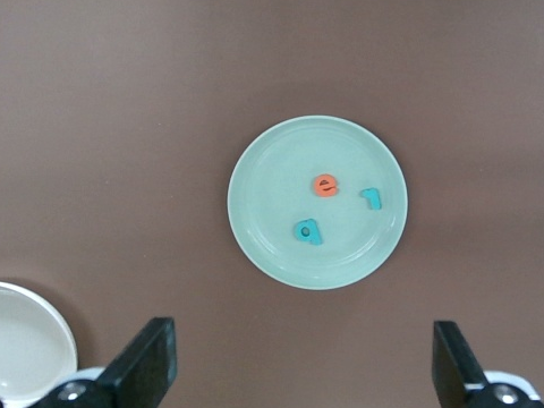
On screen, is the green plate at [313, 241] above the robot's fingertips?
yes

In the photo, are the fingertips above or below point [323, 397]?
above

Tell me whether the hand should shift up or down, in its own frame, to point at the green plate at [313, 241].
down

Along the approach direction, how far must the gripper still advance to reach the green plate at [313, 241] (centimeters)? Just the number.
34.7

